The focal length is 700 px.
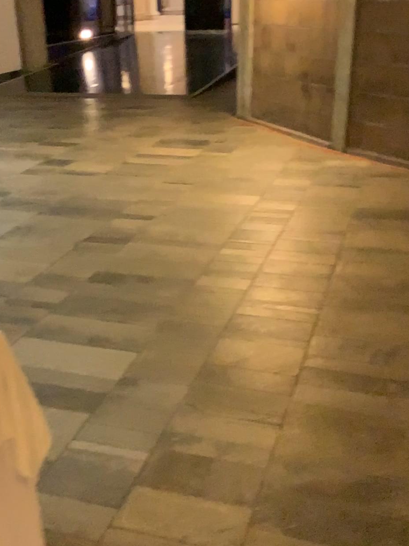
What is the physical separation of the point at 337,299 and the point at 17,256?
6.36ft

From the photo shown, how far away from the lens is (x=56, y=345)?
3.18 meters

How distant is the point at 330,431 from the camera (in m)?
2.57

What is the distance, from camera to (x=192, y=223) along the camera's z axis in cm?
475

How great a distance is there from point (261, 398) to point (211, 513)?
2.29 ft

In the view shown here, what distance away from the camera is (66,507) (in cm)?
217

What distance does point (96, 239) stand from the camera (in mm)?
4477

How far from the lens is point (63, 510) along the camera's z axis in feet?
7.06

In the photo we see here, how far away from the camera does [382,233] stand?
14.9 feet

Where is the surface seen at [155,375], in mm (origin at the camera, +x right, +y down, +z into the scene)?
(-206, 431, 2936)

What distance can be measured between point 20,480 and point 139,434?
73cm

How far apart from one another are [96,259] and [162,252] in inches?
15.9

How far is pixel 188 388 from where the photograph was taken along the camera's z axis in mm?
2843

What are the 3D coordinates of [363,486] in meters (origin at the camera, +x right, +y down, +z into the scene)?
(0.51, 0.69, 2.28)

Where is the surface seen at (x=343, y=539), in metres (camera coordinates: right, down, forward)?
(0.41, 0.78, 2.06)

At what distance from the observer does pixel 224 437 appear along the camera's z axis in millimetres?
2530
